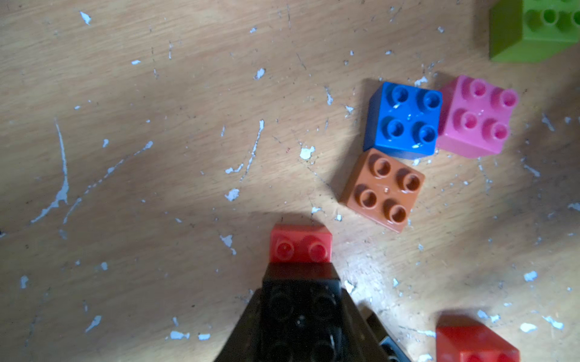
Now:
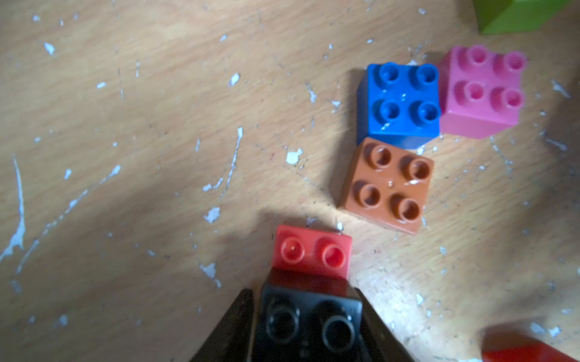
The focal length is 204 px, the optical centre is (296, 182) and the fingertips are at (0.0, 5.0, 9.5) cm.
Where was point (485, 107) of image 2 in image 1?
[476, 135]
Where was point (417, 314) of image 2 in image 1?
[391, 294]
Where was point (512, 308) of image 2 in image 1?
[466, 297]
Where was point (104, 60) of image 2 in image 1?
[139, 38]
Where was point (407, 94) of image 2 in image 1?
[412, 115]
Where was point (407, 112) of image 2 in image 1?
[410, 131]
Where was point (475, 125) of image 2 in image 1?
[465, 148]
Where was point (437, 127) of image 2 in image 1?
[433, 147]
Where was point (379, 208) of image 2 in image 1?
[374, 210]
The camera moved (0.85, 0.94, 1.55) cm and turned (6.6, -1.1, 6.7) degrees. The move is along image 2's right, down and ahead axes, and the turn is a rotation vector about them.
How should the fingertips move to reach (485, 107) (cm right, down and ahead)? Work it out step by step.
In image 1: (476, 135)
Lens distortion: small
Corrected for the turn = (476, 135) rotated by (-6.6, 1.1, -6.7) degrees = (473, 138)
Shift in y = 138 - 107 = 31 px
Pixels from centre = 138 - 182 = -44 px
Depth = (focal length · move down - pixels from centre · move ahead) / shift = (204 · 0.94 - (-44) · 1.55) / 31 = (191.76 - (-68.2)) / 31 = 259.96 / 31 = 8.4 cm
Right of the camera ≈ 7.8 cm
Down from the camera ≈ -2.9 cm
From the fingertips = (right, down, depth) - fingertips = (7.8, -2.9, 8.4) - (0.0, 5.0, 9.5) = (7.8, -7.9, -1.1) cm
If I closed now, would that point be between the fingertips? no
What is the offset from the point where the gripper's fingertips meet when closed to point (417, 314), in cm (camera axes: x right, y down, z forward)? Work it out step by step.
In image 1: (391, 294)
Lens distortion: small
Corrected for the turn = (391, 294) rotated by (-6.6, 1.1, -6.7) degrees = (418, 315)
Shift in x = 418 - 417 = 1 px, too small to triangulate
Depth by eye ≈ 9.7 cm
Right of the camera ≈ 5.7 cm
Down from the camera ≈ 5.9 cm
From the fingertips = (right, down, depth) - fingertips = (5.7, 5.9, 9.7) - (0.0, 5.0, 9.5) = (5.7, 0.9, 0.2) cm
If I closed now, would that point be between the fingertips? no
